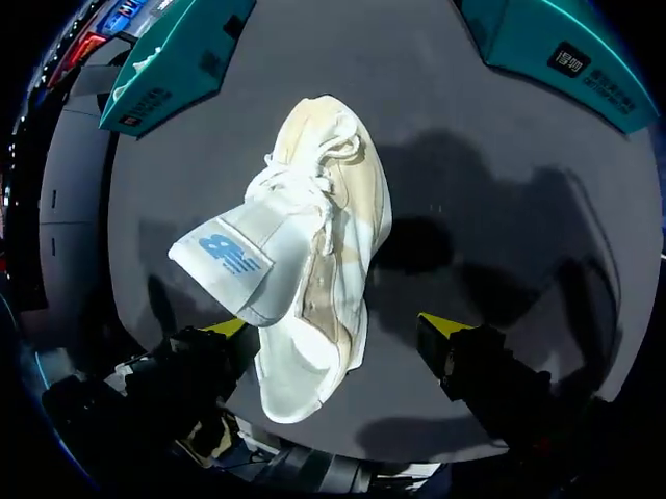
<question>Identify whichever of the point at <314, 201> and the point at <469, 137> lies farther from the camera.</question>
<answer>the point at <469, 137></answer>
<question>How far from the camera would you say the point at <378, 352> is? [m]</question>
<answer>~0.222 meters</answer>
<question>If I drew a straight line from the point at <367, 317> to the point at <378, 352>, how long would it be? [m]</question>
<answer>~0.047 meters</answer>
<question>What depth would a depth sensor at the camera report for the point at <196, 319>? [m]</question>
<answer>~0.305 meters</answer>
<question>Work out how far the point at <372, 201> is from the camera's viewpoint. [m]</question>
<answer>~0.169 meters</answer>
